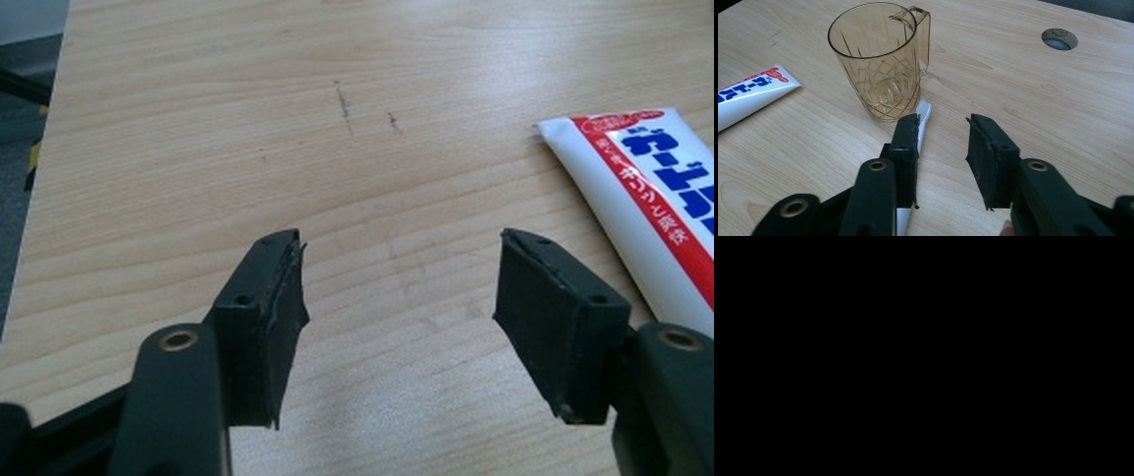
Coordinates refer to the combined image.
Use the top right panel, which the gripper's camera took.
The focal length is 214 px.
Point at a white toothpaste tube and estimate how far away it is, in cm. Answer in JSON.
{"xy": [752, 93], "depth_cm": 25.1}
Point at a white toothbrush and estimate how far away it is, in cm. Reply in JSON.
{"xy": [924, 110], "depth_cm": 24.1}
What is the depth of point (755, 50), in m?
0.331
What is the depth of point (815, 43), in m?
0.334
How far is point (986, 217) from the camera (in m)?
0.192
